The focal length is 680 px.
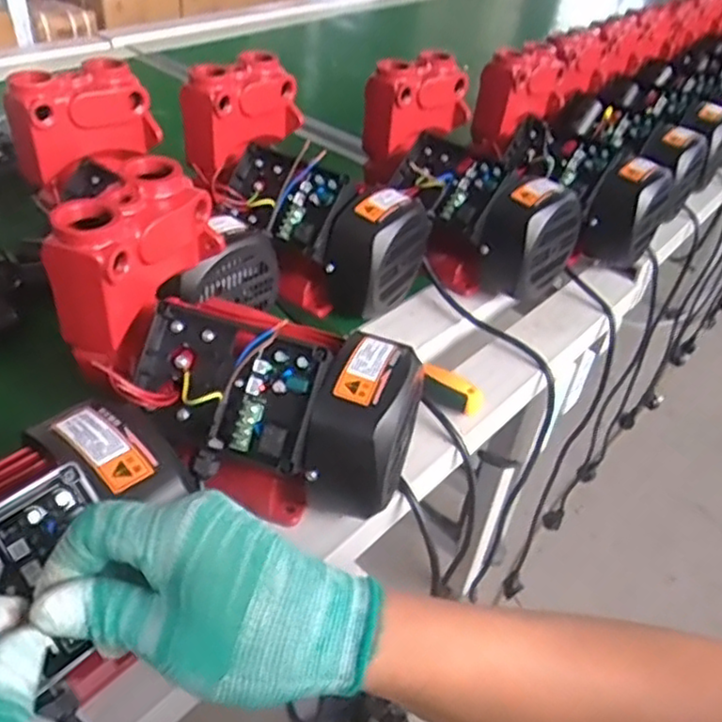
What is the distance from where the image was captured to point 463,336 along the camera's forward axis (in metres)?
0.727

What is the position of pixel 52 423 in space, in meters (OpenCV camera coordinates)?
(-0.178, 0.036, 0.392)

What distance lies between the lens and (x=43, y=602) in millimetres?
288

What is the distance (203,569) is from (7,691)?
8.6 cm

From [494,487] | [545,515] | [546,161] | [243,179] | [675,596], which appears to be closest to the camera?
[243,179]

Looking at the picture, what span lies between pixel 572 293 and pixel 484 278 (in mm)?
115

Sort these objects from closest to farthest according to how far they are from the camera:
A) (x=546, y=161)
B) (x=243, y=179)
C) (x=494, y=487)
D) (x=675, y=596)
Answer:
(x=243, y=179) < (x=546, y=161) < (x=494, y=487) < (x=675, y=596)

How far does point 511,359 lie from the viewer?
693mm

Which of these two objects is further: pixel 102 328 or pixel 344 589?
pixel 102 328

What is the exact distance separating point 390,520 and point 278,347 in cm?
19.0

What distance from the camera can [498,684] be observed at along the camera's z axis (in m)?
0.303

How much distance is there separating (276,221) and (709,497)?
1.276m

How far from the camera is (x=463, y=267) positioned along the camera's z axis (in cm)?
74.8

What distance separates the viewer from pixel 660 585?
4.410 ft

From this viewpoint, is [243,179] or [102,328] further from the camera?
[243,179]

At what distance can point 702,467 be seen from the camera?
5.419 feet

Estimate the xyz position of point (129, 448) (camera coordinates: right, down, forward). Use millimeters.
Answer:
(-131, 50, 384)

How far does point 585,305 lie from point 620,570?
0.813 metres

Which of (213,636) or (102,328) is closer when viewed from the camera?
(213,636)

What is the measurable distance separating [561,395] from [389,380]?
56.7cm

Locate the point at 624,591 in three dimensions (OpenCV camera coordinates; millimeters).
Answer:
(534, 467, 1375)

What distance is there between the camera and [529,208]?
69.1 cm

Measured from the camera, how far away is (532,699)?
11.95 inches
